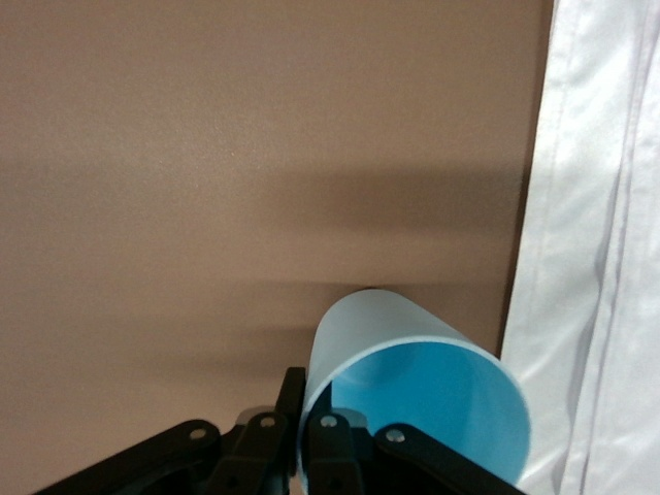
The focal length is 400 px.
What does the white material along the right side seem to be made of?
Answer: It seems to be made of a slightly shiny fabric.
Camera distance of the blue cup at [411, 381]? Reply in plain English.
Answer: That's 0.201 meters.
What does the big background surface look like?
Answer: It is a plain, smooth brown surface with a few soft shadows across it.
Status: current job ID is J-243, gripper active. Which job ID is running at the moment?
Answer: J-243
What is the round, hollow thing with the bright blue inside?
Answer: It looks like a cup, seen from its open end.
